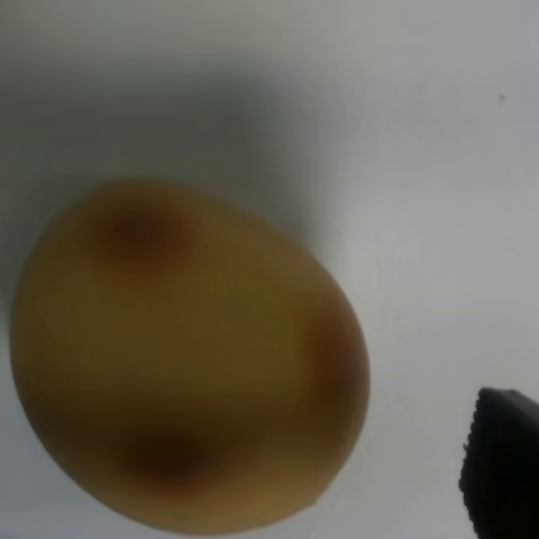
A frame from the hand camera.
range to the potato - 12 cm
